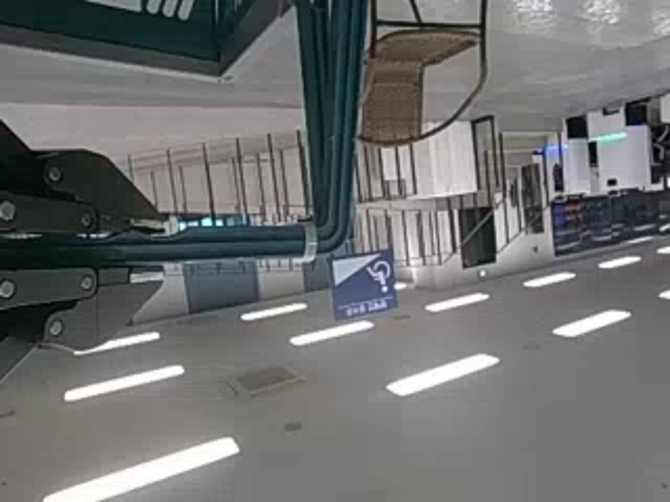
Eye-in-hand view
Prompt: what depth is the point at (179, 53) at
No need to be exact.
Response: About 405 millimetres from the camera.

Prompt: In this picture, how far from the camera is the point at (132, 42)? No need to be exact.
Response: The depth is 387 millimetres.

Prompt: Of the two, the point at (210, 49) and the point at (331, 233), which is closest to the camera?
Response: The point at (331, 233) is nearer the lens.

